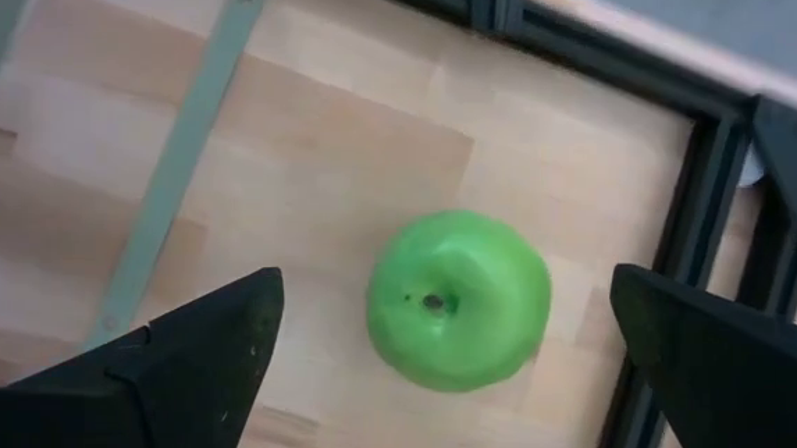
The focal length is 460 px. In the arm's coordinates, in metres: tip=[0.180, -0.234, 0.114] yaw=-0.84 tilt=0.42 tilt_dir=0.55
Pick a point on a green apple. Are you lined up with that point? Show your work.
Green apple: pixel (458, 299)
Spot straight below the gripper: (432, 271)
Error right in the picture ≈ 0.008 m
Error up in the picture ≈ -0.010 m
Picture right, in the arm's axes = (cos(yaw), sin(yaw)) = (cos(-0.84), sin(-0.84)) = (0.667, -0.745)
Picture up, in the arm's axes = (-sin(yaw), cos(yaw)) = (0.745, 0.667)
Move = error right * picture right + error up * picture up = 0.008 * (0.667, -0.745) + (-0.010) * (0.745, 0.667) = (-0.002, -0.013) m
Target = tip + move = (0.180, -0.234) + (-0.002, -0.013) = (0.178, -0.247) m
Length of the move = sqrt((-0.002)^2 + (-0.013)^2) = 0.013 m
Lined up (within 0.02 m)? 0.013 < 0.02, so yes
